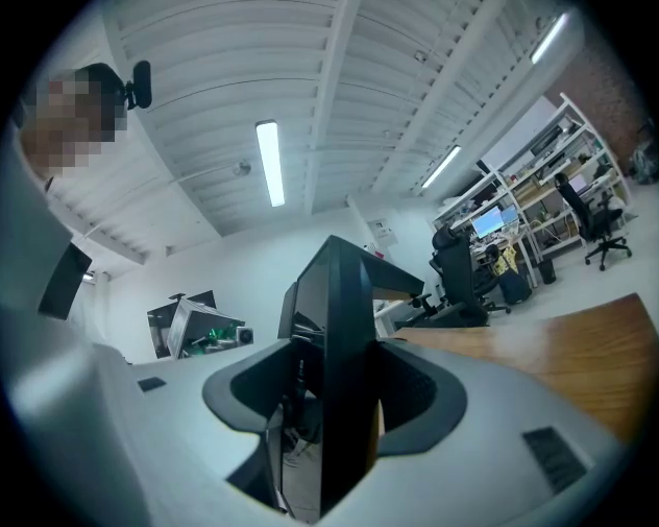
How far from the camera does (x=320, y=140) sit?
1.56 m

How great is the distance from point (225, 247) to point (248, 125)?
6.552 feet

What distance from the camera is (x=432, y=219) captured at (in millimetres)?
3584

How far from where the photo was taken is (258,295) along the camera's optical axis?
2385 mm

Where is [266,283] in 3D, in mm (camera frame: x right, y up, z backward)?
(-1033, -326, -2466)

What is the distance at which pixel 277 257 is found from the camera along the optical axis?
2633mm

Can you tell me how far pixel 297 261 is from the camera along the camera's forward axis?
8.778ft

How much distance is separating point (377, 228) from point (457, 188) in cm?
313.8

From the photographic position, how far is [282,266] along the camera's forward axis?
8.523 feet

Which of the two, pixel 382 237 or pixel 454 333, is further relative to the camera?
pixel 382 237

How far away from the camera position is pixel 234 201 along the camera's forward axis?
7.170ft

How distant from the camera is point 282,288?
2.49 m

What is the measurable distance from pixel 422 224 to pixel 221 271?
436.5 centimetres

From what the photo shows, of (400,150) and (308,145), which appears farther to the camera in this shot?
(400,150)

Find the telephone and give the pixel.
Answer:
(341, 364)

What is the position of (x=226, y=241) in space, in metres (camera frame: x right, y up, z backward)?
(-1.858, 0.393, -2.544)

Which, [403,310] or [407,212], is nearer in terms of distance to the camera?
[403,310]

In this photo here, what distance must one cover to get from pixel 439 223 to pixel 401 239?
1459mm
